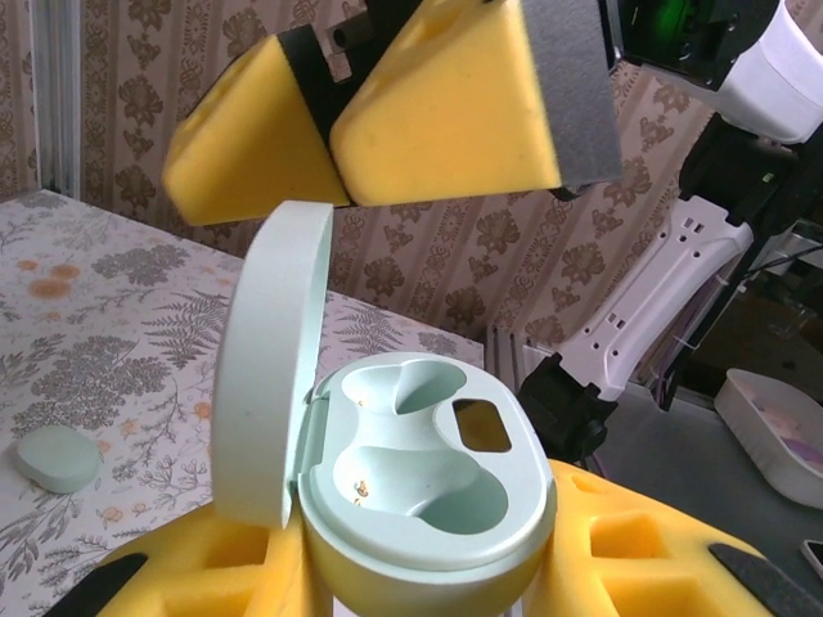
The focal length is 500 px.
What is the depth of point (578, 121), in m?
0.095
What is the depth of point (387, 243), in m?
0.788
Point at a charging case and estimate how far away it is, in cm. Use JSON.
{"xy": [455, 507], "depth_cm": 7.7}
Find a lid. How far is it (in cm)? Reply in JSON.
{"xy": [266, 359], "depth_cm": 6.1}
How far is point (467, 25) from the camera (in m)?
0.081
